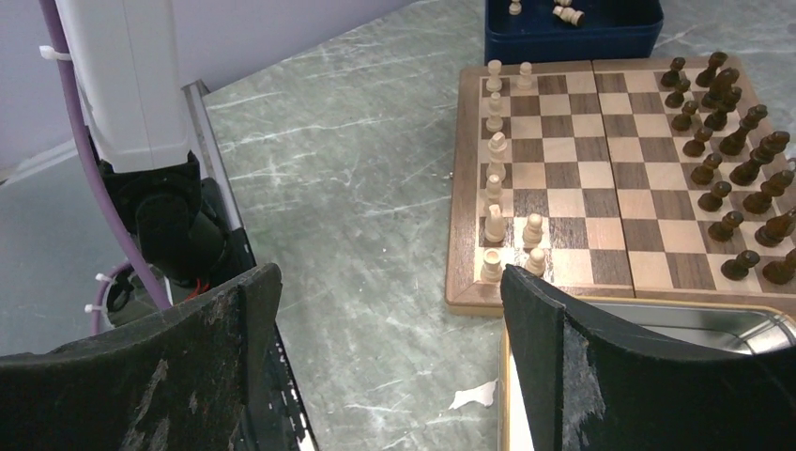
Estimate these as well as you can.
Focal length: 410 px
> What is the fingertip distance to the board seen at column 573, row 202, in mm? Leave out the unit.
260
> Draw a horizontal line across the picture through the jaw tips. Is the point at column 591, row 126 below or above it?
above
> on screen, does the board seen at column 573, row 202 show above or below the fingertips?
above
